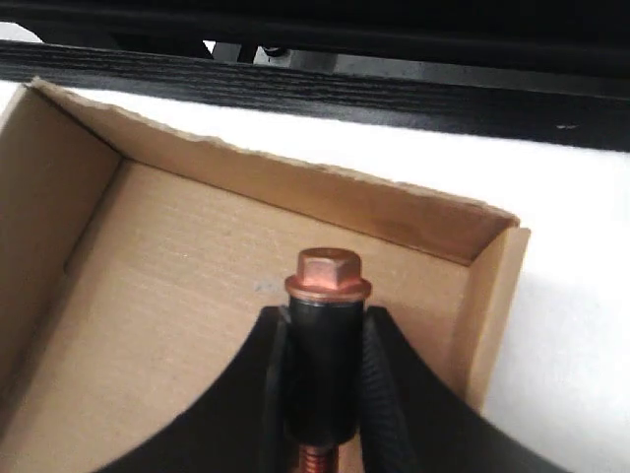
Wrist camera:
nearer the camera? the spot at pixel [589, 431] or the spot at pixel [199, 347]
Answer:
the spot at pixel [589, 431]
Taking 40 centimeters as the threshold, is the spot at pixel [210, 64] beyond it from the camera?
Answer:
no
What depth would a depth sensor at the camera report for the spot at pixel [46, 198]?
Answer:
16.3 centimeters
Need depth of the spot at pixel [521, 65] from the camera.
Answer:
18.3 centimeters
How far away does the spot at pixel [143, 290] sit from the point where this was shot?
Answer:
17.5 centimeters
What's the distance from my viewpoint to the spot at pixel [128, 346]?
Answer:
17.0 centimeters
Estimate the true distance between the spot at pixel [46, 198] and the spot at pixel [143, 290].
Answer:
4.5 centimeters
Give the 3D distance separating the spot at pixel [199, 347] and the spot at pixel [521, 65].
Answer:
15.8 centimeters
